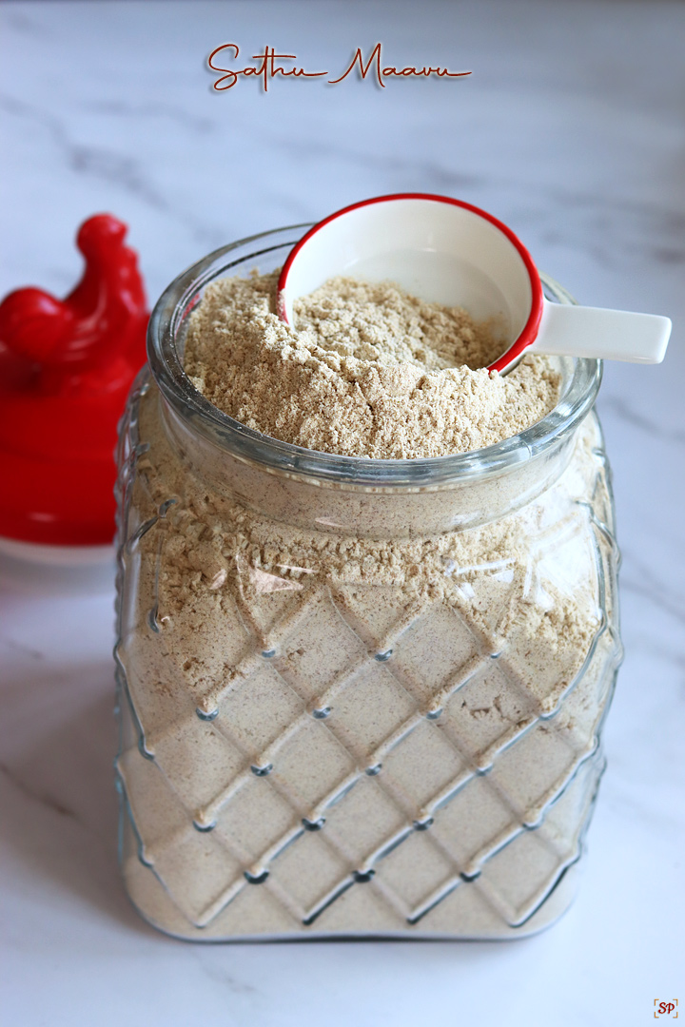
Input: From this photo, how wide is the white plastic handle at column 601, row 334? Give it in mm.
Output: ~14 millimeters
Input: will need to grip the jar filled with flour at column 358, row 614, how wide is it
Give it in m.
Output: ~0.137 meters
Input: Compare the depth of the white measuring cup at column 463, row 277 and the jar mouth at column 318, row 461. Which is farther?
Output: the white measuring cup
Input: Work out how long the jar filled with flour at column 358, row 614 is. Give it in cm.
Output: ~19.6 centimeters
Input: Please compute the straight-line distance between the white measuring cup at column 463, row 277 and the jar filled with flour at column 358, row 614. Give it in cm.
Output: ~11.1 centimeters
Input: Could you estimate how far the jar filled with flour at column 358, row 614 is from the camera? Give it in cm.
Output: ~44.7 centimeters
